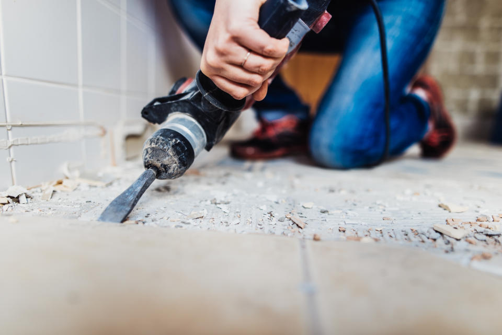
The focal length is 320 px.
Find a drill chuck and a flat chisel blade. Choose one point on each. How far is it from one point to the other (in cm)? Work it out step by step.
Drill chuck: pixel (174, 146), depth ≈ 37.5 cm
Flat chisel blade: pixel (128, 198), depth ≈ 36.4 cm
Gap in the image plane ≈ 7.7 cm
Depth gap = 37.5 - 36.4 = 1.1 cm
Straight-line distance = sqrt(gap in the image plane^2 + depth gap^2) = sqrt(7.7^2 + 1.1^2) = 7.8 cm
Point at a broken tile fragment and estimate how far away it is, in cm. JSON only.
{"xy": [451, 231], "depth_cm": 35.2}
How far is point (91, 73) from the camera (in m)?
0.53
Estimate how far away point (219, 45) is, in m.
0.32
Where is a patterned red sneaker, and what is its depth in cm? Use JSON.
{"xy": [436, 120], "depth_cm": 80.0}
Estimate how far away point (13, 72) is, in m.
0.40
